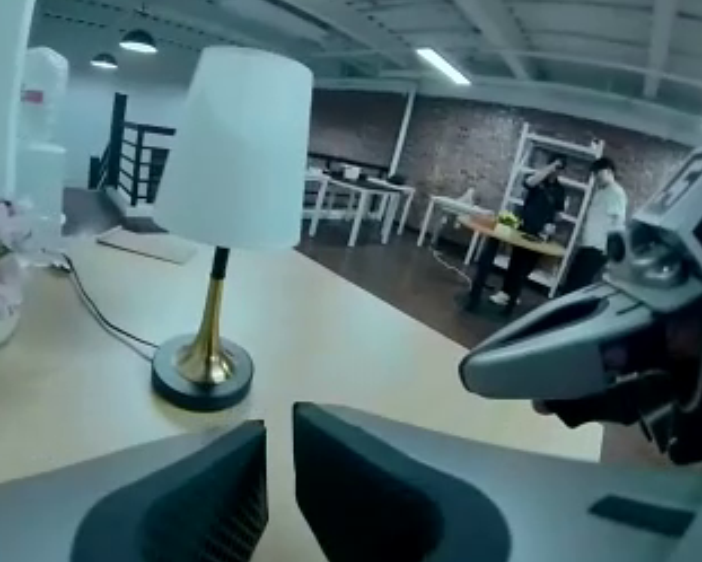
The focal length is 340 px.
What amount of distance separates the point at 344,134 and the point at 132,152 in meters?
3.666

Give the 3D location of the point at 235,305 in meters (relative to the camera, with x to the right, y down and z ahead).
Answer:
(-0.206, 0.048, 0.591)

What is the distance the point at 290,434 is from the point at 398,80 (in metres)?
6.353

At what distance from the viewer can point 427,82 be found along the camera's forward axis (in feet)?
17.453

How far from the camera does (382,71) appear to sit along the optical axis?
5.438m

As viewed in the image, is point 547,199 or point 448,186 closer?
point 547,199

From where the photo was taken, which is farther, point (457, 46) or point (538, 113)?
point (538, 113)

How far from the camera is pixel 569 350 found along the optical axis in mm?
147

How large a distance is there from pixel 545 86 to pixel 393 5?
100.41 inches

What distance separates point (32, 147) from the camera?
39.41 inches

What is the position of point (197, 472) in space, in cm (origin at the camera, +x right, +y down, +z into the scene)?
(-3.4, 4.6, 7.0)

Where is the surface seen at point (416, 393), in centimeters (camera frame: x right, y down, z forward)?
(10.1, 17.0, 51.6)

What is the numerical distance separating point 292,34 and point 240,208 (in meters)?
5.750

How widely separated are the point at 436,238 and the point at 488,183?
3.799ft

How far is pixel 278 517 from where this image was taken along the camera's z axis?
10.79 inches

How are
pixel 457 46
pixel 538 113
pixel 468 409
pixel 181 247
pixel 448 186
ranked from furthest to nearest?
pixel 448 186
pixel 538 113
pixel 457 46
pixel 181 247
pixel 468 409

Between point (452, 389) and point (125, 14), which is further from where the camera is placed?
point (125, 14)

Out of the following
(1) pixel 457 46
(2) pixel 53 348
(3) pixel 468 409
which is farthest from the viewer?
(1) pixel 457 46

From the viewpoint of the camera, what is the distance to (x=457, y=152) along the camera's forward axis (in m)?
5.285

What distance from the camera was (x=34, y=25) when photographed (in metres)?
2.824

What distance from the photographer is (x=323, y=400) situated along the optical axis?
445mm

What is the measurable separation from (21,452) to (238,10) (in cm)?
533.6

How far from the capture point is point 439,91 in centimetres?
525.2
